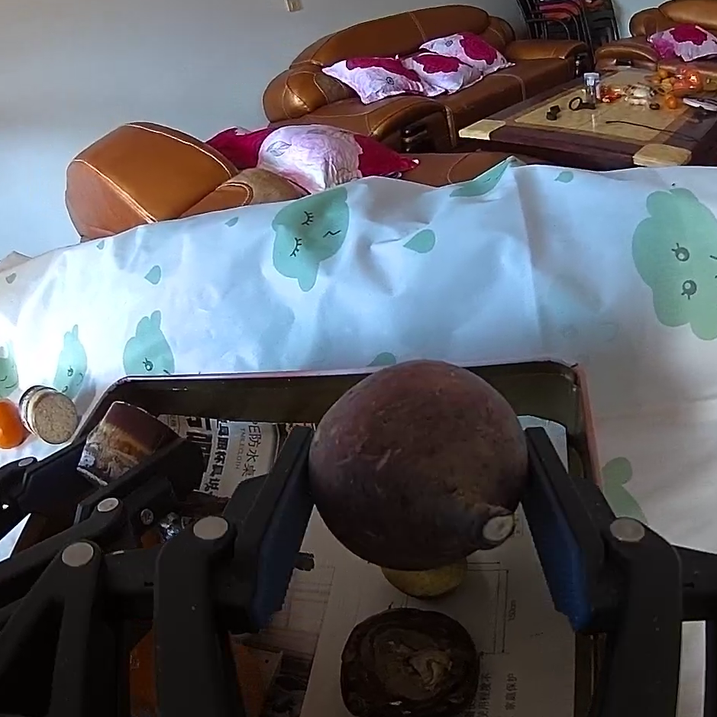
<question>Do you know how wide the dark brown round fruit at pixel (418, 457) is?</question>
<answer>4.8 cm</answer>
